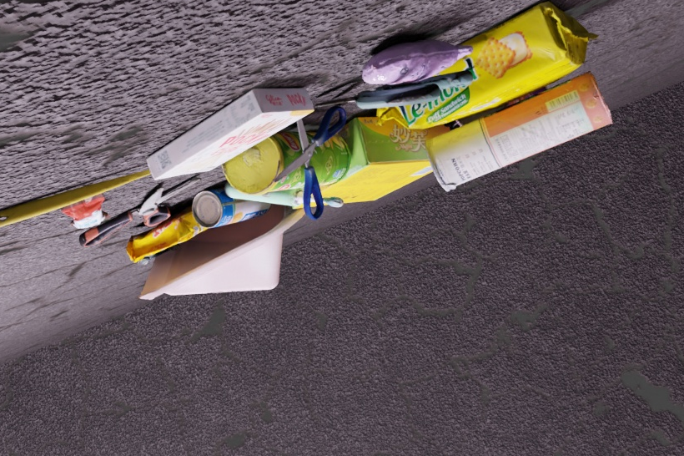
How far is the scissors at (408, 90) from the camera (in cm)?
77.3
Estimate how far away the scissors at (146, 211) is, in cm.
100.9
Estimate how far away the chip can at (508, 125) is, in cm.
93.9
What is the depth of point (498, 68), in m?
0.863
